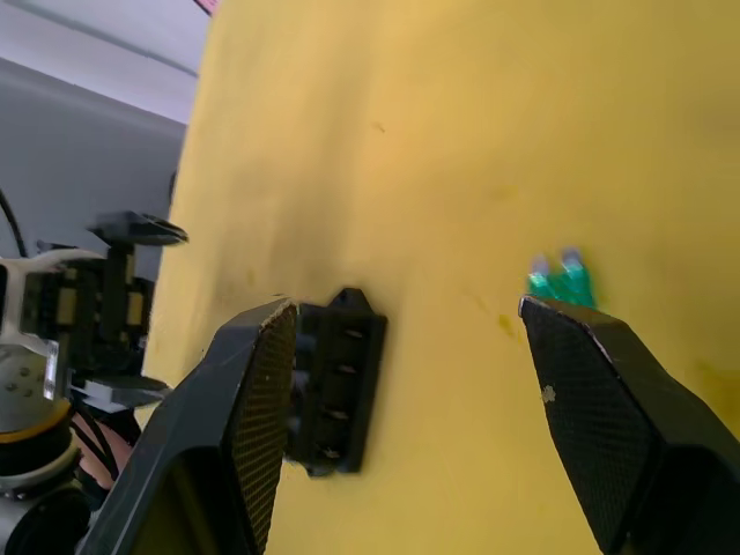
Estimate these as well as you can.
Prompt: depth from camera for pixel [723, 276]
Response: 9.5 centimeters

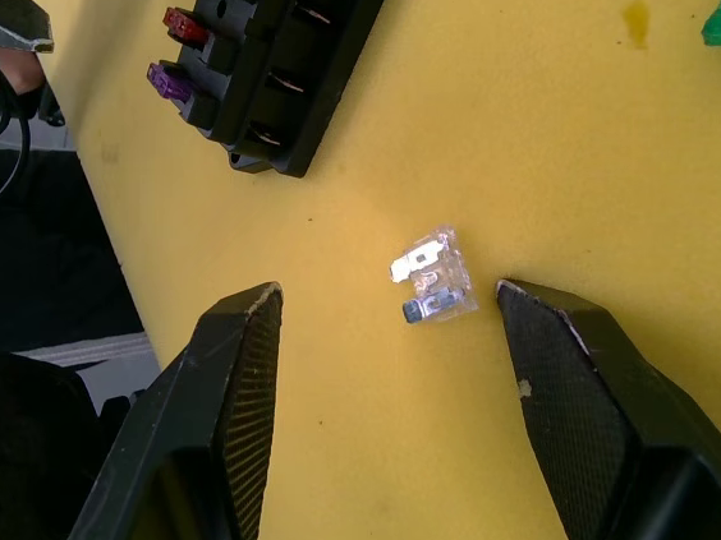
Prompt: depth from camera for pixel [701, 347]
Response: 7.6 centimeters

